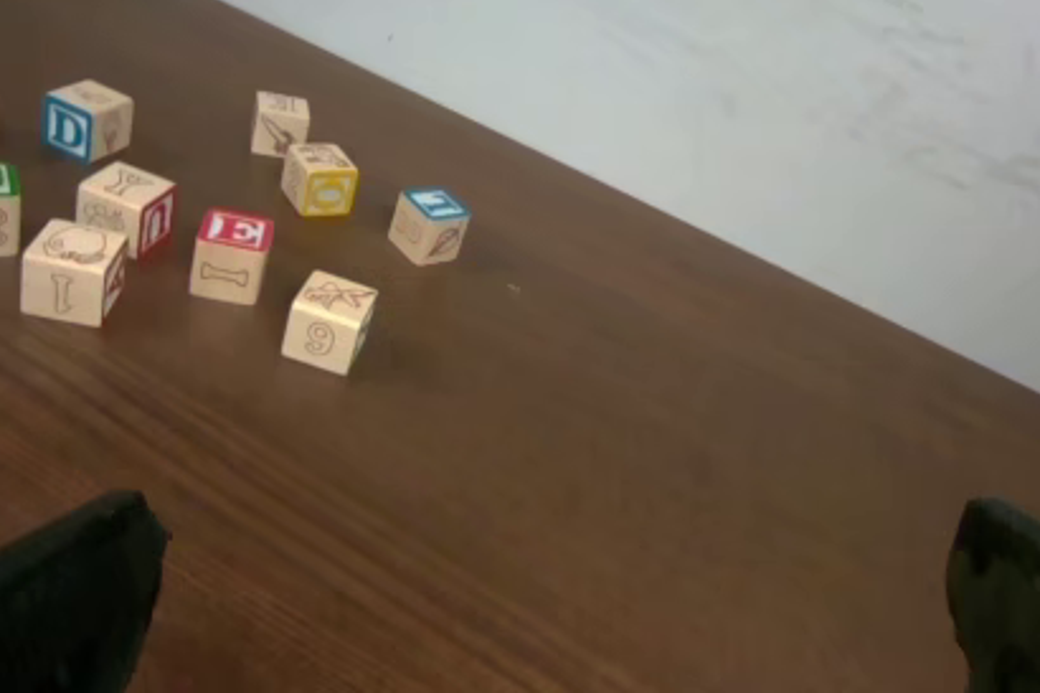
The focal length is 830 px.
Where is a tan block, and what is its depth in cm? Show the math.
Location: (77, 252)
Opposite edges: (63, 320), (82, 226)
Size in the image = sqrt((82 - 63)**2 + (320 - 226)**2) = 96 px
True size ~ 3.9 cm
Depth = focal length * true size / size in the image = 830 * 3.9 / 96 = 33.7 cm
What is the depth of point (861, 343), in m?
0.562
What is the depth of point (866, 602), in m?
0.352
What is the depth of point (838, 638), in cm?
33.0
